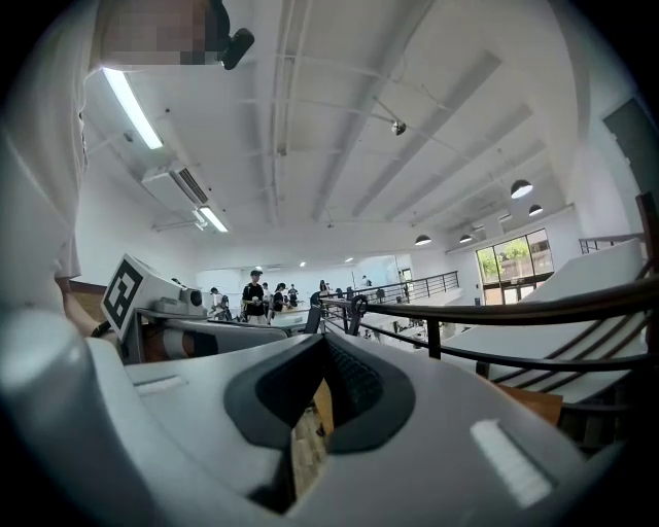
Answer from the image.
Distance of point <199, 164> from the lens? Roughly is fine.
Approx. 223cm.
Distance of point <265, 214> from the lens? Roughly is fine.
Approx. 483cm.
Distance of point <223, 216> from the lens? Roughly is fine.
Approx. 411cm.
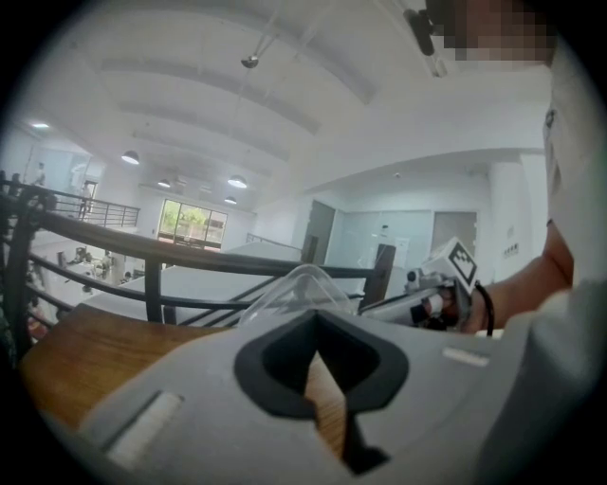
Distance of point <372, 298> from the lens? Roughly is fine.
Approx. 138cm.
Distance of point <200, 292> from the lens? Roughly is fine.
Approx. 170cm.
Distance of point <379, 181> from the lens? Roughly is fine.
Approx. 384cm.
